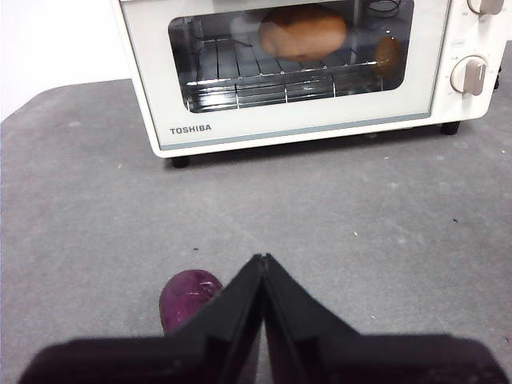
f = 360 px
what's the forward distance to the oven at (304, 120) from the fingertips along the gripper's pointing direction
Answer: 27.9 centimeters
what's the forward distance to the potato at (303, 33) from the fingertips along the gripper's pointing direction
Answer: 25.9 centimeters
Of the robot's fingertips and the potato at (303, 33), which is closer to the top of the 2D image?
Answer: The potato at (303, 33)
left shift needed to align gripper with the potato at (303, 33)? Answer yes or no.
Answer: No
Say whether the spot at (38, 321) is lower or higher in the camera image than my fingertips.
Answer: Lower
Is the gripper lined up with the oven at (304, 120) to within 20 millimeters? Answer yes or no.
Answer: No
